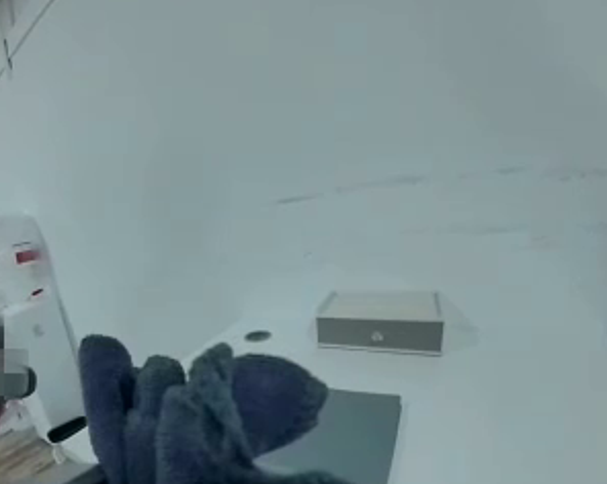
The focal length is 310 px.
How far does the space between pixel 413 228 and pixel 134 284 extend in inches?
36.27

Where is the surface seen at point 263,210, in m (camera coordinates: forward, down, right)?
(0.827, -0.084, -0.101)

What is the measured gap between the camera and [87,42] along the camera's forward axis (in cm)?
93.0

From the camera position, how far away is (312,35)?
72.4 cm

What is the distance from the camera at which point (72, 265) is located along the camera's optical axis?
1.14 meters

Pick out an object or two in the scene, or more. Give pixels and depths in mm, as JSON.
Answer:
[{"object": "bunched dark blue cloth", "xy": [201, 446], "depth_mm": 65}]

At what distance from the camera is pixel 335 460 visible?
323mm

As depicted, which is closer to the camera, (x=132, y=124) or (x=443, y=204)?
(x=443, y=204)

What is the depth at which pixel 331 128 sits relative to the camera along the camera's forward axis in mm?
750

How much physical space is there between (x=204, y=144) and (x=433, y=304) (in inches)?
27.42

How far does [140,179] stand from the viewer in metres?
0.95

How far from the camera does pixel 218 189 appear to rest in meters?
0.86

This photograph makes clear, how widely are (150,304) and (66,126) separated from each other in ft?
2.81

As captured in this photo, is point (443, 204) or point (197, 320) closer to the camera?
point (443, 204)

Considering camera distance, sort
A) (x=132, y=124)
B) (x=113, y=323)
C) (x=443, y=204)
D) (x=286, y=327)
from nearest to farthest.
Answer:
(x=443, y=204), (x=286, y=327), (x=132, y=124), (x=113, y=323)

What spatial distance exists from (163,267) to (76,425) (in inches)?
43.86

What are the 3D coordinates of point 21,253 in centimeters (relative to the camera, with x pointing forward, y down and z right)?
(109.6, -1.2, -135.0)

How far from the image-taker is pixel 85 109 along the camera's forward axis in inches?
38.71
